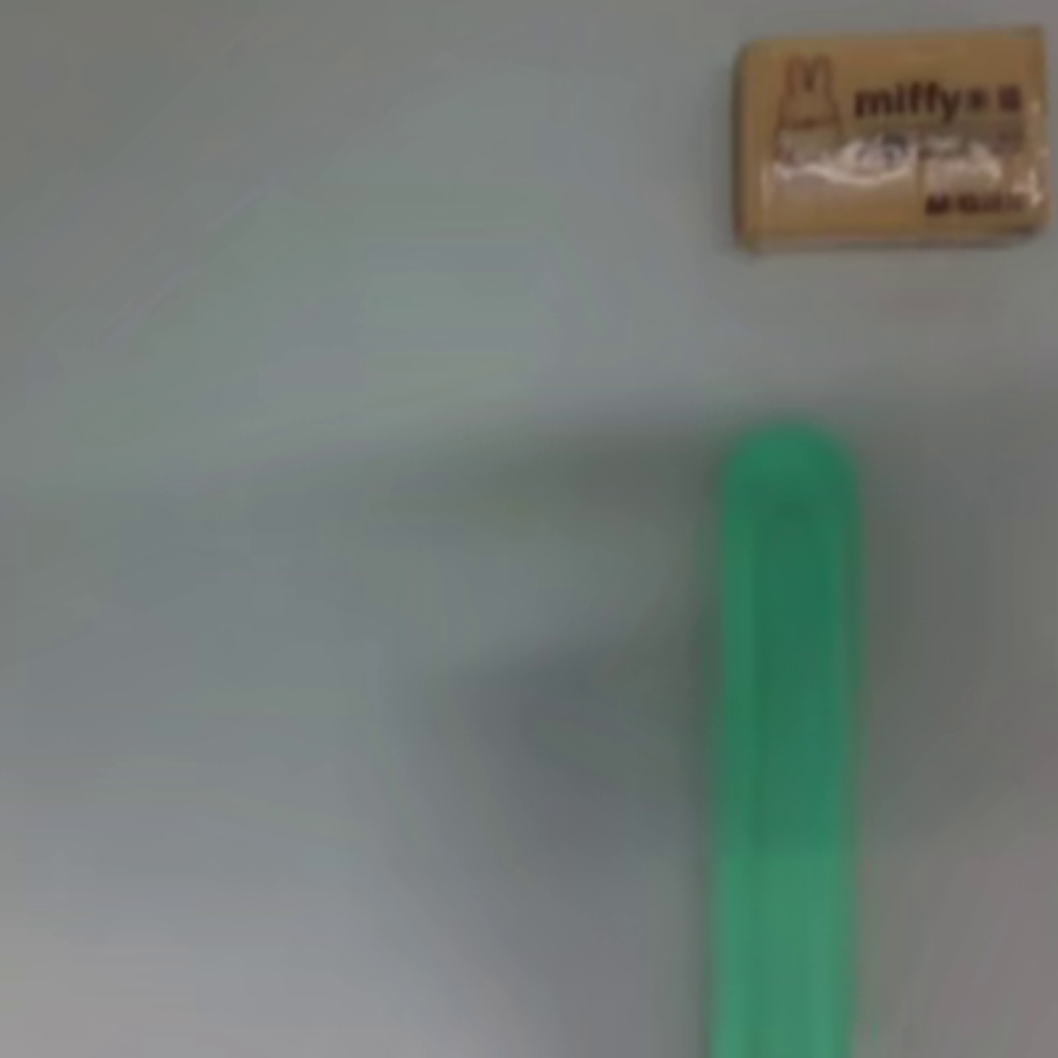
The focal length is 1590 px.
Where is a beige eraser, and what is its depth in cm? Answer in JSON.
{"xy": [893, 138], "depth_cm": 17.6}
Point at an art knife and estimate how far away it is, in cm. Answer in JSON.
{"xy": [787, 745], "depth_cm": 18.2}
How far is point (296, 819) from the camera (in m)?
0.191
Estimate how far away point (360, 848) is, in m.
0.191
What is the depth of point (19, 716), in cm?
19.4
